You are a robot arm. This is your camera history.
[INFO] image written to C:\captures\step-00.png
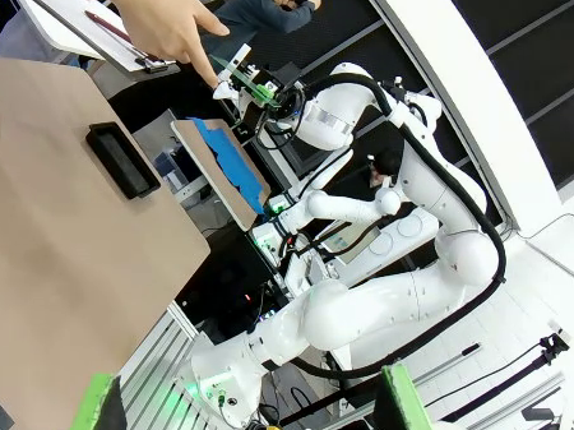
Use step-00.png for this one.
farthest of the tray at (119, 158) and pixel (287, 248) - pixel (287, 248)
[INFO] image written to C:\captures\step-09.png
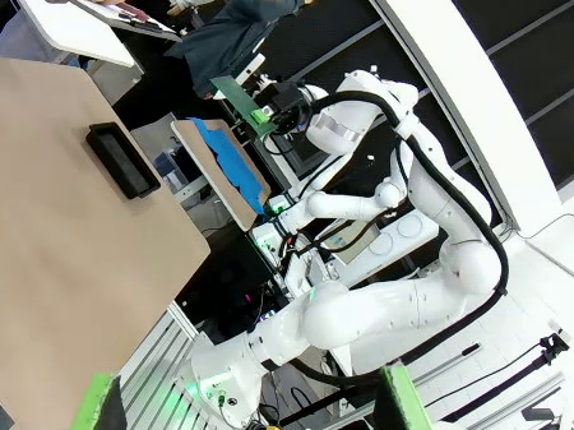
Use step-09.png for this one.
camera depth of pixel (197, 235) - 113.4 cm
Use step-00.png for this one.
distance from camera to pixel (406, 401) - 12.6 cm
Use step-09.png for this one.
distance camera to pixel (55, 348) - 50.1 cm
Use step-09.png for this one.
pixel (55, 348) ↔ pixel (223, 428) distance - 56.2 cm
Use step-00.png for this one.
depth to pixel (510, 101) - 440.8 cm
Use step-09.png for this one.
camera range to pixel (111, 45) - 148.6 cm
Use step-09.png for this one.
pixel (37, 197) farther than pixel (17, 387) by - 23.0 cm
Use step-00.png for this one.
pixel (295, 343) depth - 96.9 cm
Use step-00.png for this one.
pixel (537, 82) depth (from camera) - 442.9 cm
